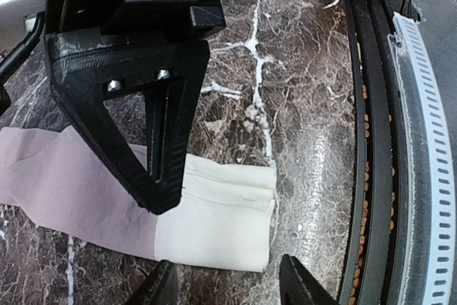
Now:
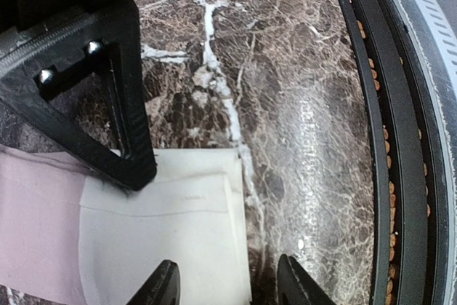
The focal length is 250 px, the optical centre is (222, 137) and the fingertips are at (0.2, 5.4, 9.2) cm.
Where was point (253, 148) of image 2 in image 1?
[278, 163]
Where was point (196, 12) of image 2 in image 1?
[250, 63]
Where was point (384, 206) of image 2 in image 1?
[358, 215]
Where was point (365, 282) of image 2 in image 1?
[339, 262]
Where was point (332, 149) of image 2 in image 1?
[327, 171]
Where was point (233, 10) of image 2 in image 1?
[276, 66]
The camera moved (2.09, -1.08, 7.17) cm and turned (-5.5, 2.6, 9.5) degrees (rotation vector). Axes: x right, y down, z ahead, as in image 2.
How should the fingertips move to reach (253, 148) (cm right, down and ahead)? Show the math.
In image 1: (278, 163)
Lens distortion: small
Corrected for the turn = (278, 163) rotated by (5.5, -2.6, -9.5) degrees = (268, 130)
Disparity in y = 130 - 148 = -18 px
Pixels from centre = 130 - 137 = -7 px
Depth = (focal length × move down - pixels from centre × move ahead) / disparity = (250 × (-1.08) - (-7) × 7.17) / (-18) = (-270 - (-50.19)) / (-18) = -219.81 / (-18) = 12.2 cm
Right of the camera = (x - centre x) × depth / focal length = (253 - 222) × 12.2 / 250 = 1.5 cm
Down from the camera = (y - centre y) × depth / focal length = (148 - 137) × 12.2 / 250 = 0.5 cm
Offset = (right, down, depth) - fingertips = (1.5, 0.5, 12.2) - (0.2, 5.4, 9.2) = (1.3, -4.9, 3.0) cm
Would closing now pinch that exact spot? no
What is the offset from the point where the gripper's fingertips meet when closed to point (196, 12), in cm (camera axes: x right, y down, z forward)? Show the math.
In image 1: (250, 63)
Lens distortion: too large to triangulate
Depth ≈ 15.9 cm
Right of the camera ≈ -1.8 cm
Down from the camera ≈ -8.7 cm
Offset = (right, down, depth) - fingertips = (-1.8, -8.7, 15.9) - (0.2, 5.4, 9.2) = (-2.0, -14.1, 6.7) cm
Would closing now pinch that exact spot? no
